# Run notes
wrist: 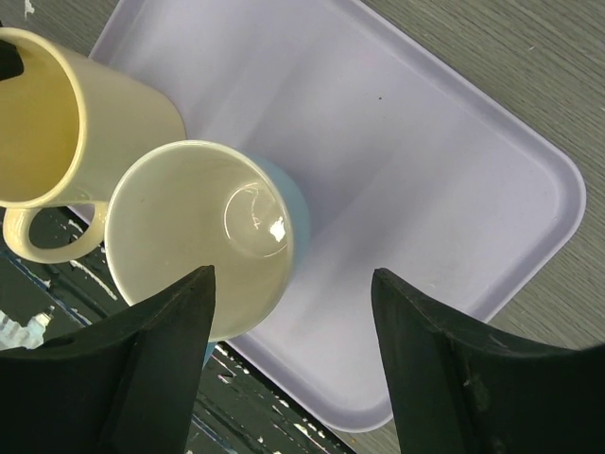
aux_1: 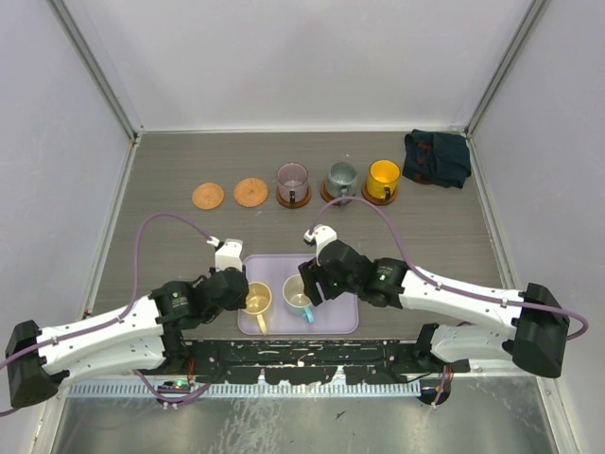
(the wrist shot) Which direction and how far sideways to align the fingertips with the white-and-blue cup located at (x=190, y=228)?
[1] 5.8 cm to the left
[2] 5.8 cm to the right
[1]
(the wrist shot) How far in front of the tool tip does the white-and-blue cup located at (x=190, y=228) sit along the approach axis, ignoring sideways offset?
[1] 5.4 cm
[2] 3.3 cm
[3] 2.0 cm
[1]
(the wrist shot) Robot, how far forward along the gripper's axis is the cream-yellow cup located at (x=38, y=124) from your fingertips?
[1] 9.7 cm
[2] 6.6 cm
[1]
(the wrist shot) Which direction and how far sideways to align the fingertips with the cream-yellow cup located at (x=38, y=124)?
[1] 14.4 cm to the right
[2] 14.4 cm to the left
[2]
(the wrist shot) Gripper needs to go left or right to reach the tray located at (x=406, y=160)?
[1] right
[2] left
[1]
